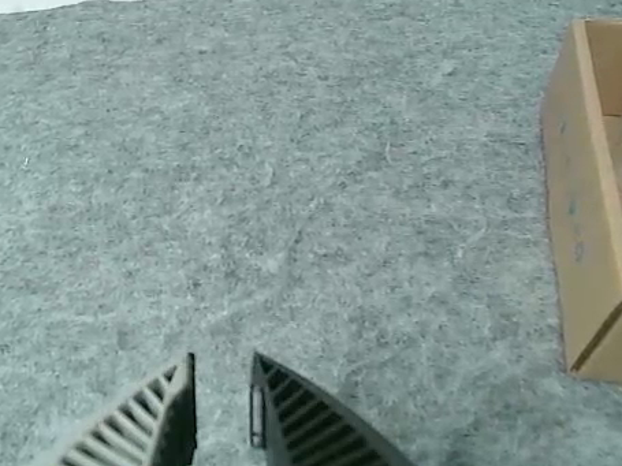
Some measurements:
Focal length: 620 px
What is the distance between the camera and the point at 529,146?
334 millimeters
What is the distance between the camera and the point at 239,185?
323 millimeters
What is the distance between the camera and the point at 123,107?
368 millimeters
